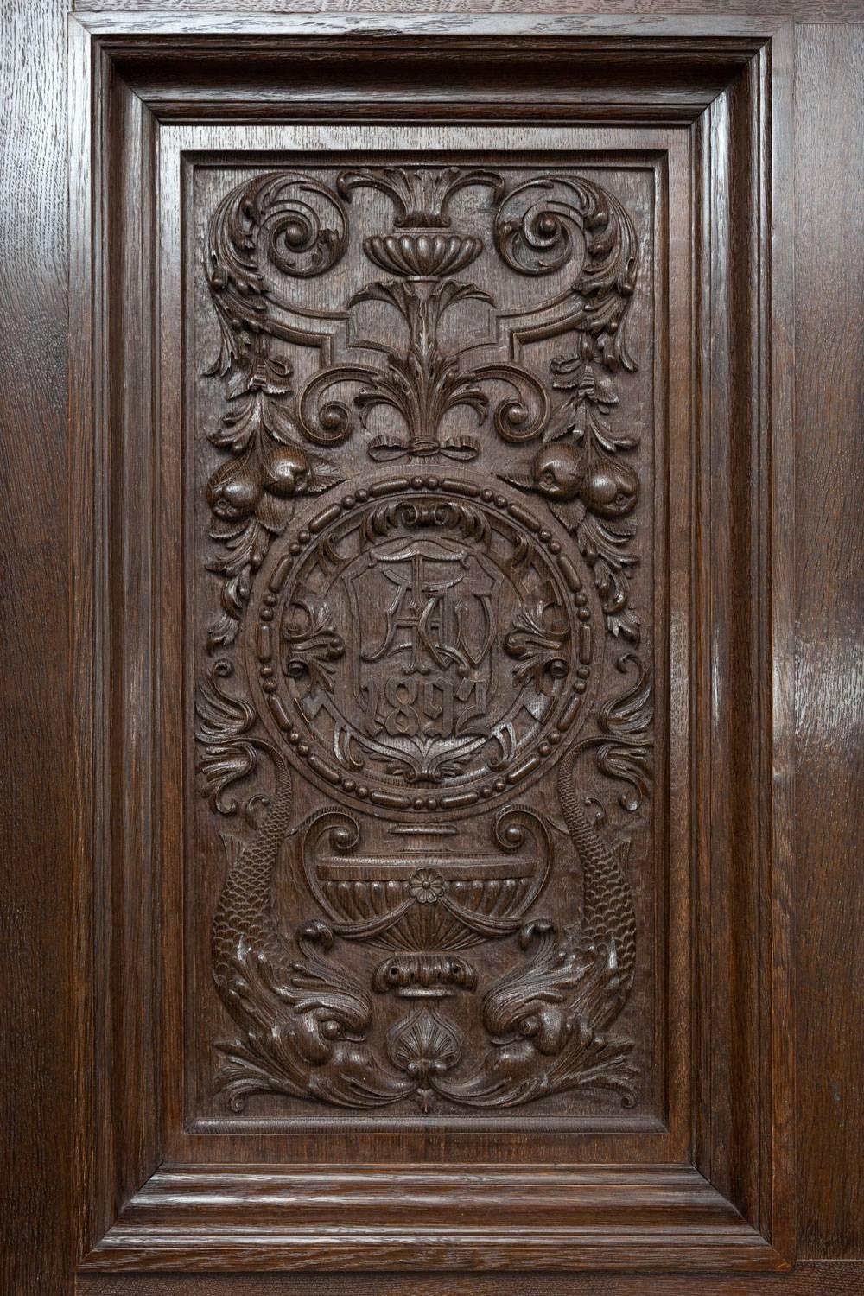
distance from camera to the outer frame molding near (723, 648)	33.9 in.
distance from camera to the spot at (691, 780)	34.1 in.
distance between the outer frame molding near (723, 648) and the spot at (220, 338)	13.4 in.
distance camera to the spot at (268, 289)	34.2 in.
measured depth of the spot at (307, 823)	34.2 in.
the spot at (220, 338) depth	34.2 in.
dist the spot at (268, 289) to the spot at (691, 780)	14.7 in.
